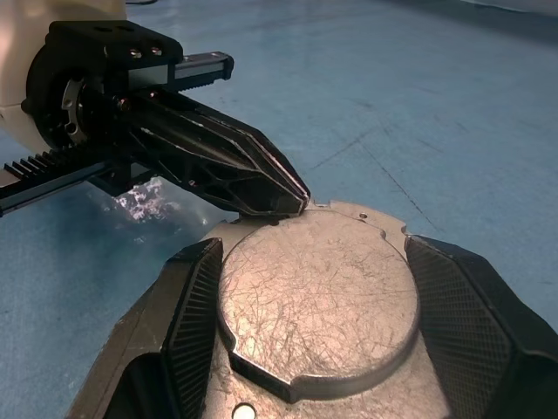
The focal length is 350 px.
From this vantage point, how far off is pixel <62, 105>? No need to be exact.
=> 12cm
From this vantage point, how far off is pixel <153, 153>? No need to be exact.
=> 12cm
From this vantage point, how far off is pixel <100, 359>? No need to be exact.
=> 6cm
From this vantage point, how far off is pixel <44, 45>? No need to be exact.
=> 11cm
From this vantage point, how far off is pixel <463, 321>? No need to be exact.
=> 7cm
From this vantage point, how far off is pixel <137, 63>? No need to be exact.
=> 12cm
